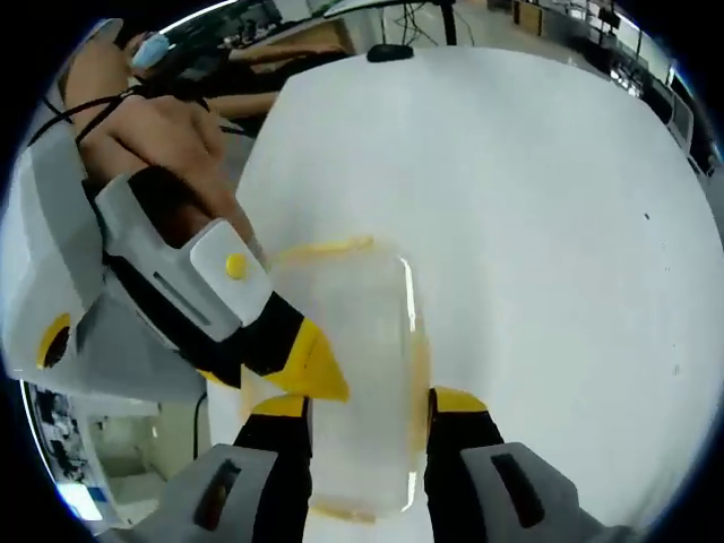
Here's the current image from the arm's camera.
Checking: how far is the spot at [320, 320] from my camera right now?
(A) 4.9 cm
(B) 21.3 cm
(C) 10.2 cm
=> (B) 21.3 cm
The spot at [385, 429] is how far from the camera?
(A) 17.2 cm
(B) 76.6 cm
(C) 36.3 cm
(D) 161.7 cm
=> (A) 17.2 cm
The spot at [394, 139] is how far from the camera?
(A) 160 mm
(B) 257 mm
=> (B) 257 mm
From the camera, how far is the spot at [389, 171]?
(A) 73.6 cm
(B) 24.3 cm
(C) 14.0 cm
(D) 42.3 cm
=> (B) 24.3 cm
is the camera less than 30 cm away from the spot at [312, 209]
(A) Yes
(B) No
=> (A) Yes
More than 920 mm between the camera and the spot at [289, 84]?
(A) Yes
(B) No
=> (B) No
